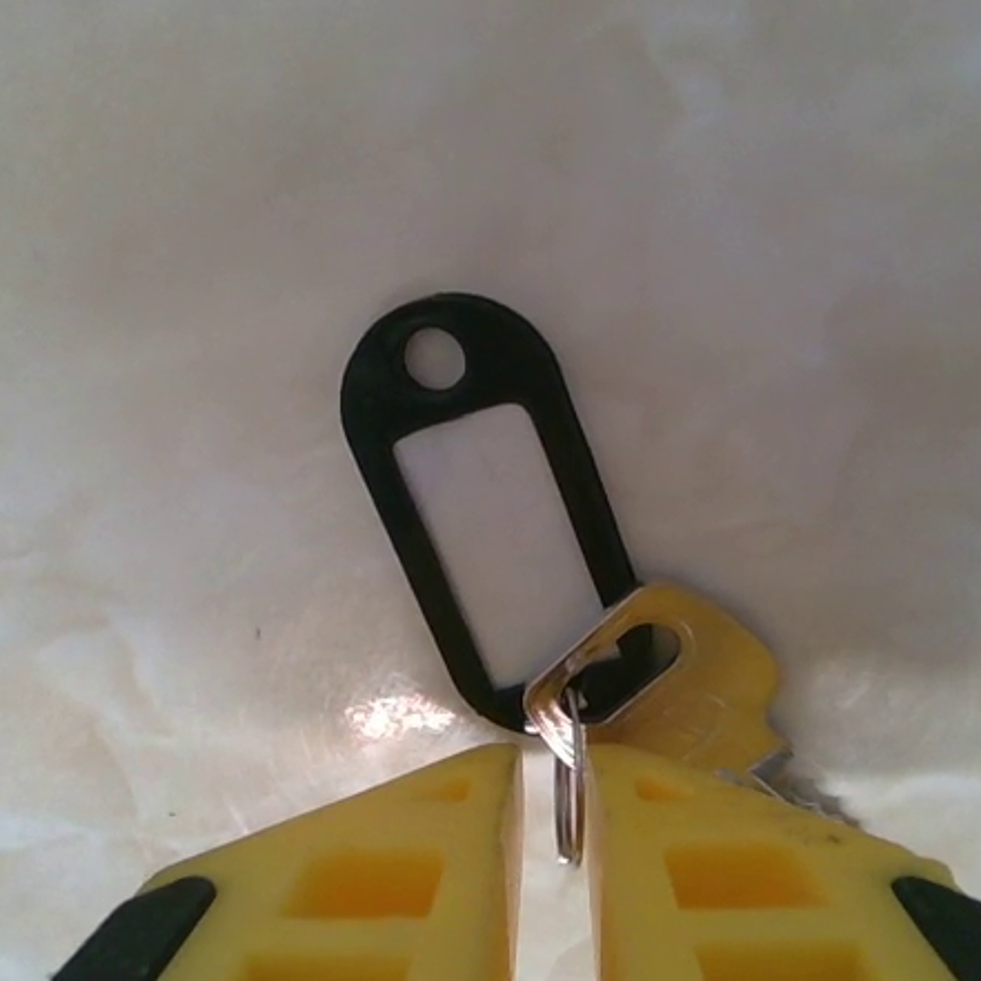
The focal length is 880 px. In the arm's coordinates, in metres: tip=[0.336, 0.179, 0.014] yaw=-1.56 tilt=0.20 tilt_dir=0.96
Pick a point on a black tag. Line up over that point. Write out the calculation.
Black tag: pixel (499, 519)
Spot straight below the gripper: (562, 759)
Error right in the picture ≈ -0.007 m
Error up in the picture ≈ 0.028 m
Picture right, in the arm's axes = (cos(yaw), sin(yaw)) = (cos(-1.56), sin(-1.56)) = (0.011, -1.000)
Picture up, in the arm's axes = (-sin(yaw), cos(yaw)) = (1.000, 0.011)
Move = error right × picture right + error up × picture up = -0.007 × (0.011, -1.000) + 0.028 × (1.000, 0.011) = (0.028, 0.007) m
Target = tip + move = (0.336, 0.179) + (0.028, 0.007) = (0.364, 0.186) m
Length of the move = √(0.028² + 0.007²) = 0.029 m
Already lined up (within 0.02 m)? 0.029 ≥ 0.02, so no
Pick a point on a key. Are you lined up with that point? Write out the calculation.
Key: pixel (710, 681)
Spot straight below the gripper: (562, 759)
Error right in the picture ≈ 0.016 m
Error up in the picture ≈ 0.011 m
Picture right, in the arm's axes = (cos(yaw), sin(yaw)) = (cos(-1.56), sin(-1.56)) = (0.011, -1.000)
Picture up, in the arm's axes = (-sin(yaw), cos(yaw)) = (1.000, 0.011)
Move = error right × picture right + error up × picture up = 0.016 × (0.011, -1.000) + 0.011 × (1.000, 0.011) = (0.011, -0.016) m
Target = tip + move = (0.336, 0.179) + (0.011, -0.016) = (0.347, 0.163) m
Length of the move = √(0.011² + (-0.016)²) = 0.019 m
Lined up (within 0.02 m)? 0.019 < 0.02, so yes
